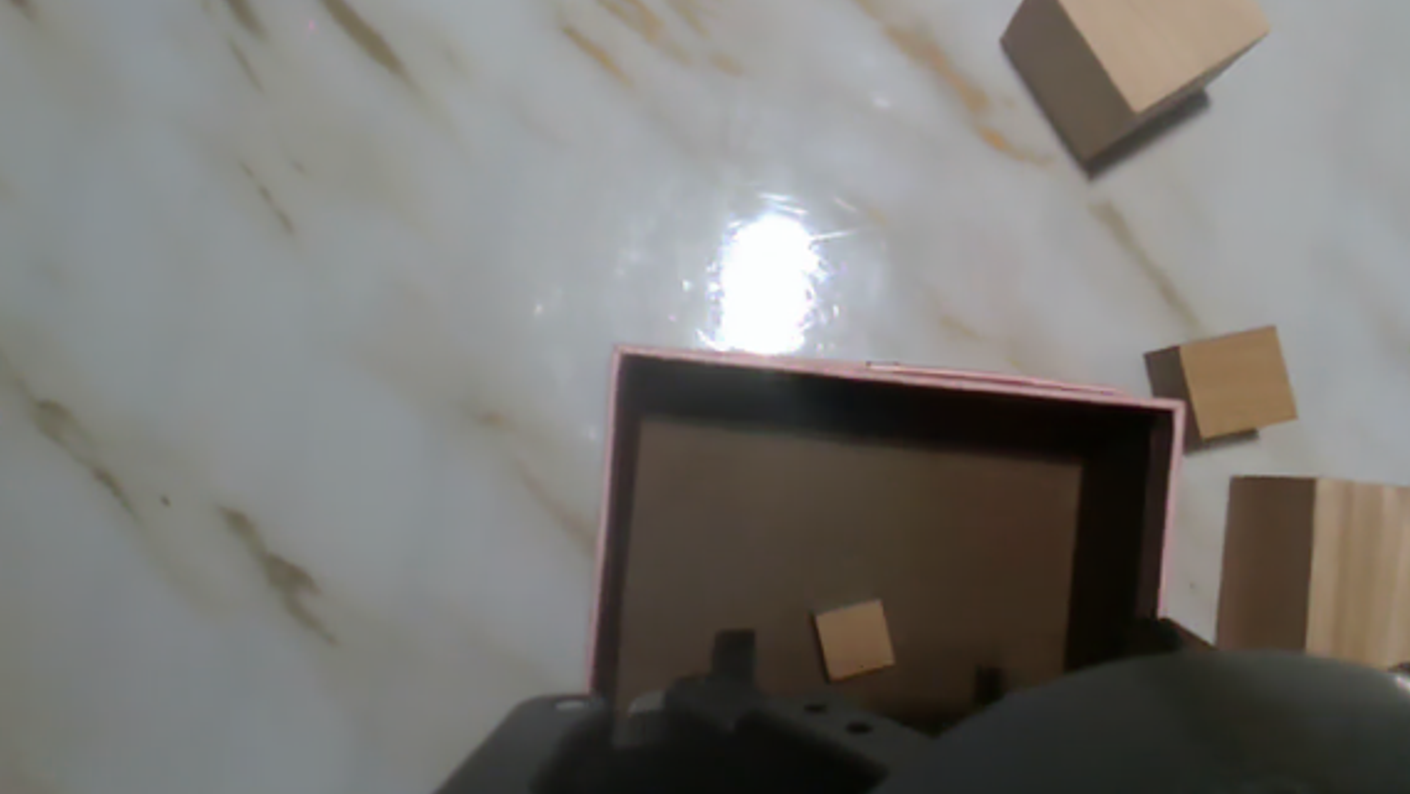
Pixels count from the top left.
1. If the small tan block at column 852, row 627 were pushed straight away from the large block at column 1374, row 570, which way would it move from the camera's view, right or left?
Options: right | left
left
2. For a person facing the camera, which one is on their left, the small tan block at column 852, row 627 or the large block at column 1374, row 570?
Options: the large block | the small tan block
the large block
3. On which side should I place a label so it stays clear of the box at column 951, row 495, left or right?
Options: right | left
left
